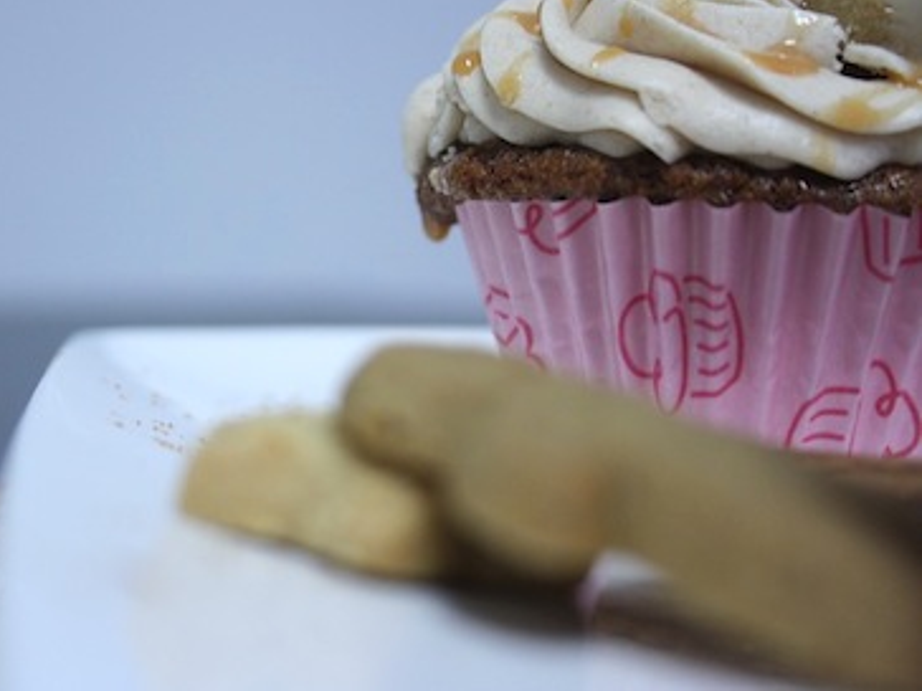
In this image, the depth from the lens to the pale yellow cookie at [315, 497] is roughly 26.8 cm.
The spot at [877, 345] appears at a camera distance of 39.0 cm.
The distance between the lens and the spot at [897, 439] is 40.2 cm.
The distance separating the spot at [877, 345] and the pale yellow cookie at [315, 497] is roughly 15.1 cm.
